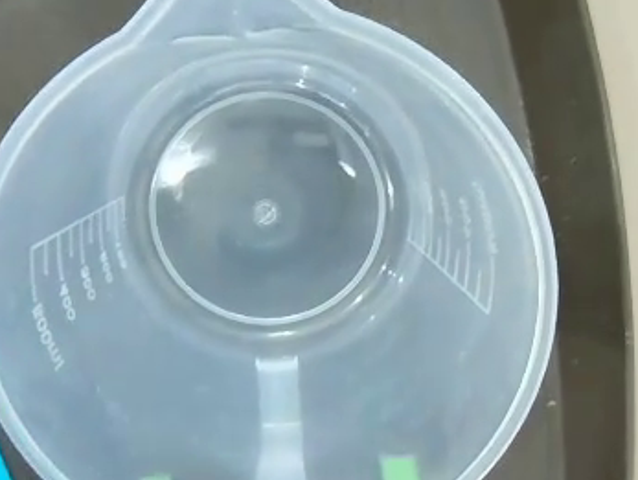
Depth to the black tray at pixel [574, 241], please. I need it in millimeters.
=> About 210 millimeters.
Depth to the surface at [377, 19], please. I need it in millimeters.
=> About 204 millimeters.
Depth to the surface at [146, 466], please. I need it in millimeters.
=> About 120 millimeters.
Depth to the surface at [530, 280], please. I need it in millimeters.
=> About 105 millimeters.
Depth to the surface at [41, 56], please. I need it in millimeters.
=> About 198 millimeters.
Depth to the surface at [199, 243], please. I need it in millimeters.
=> About 198 millimeters.
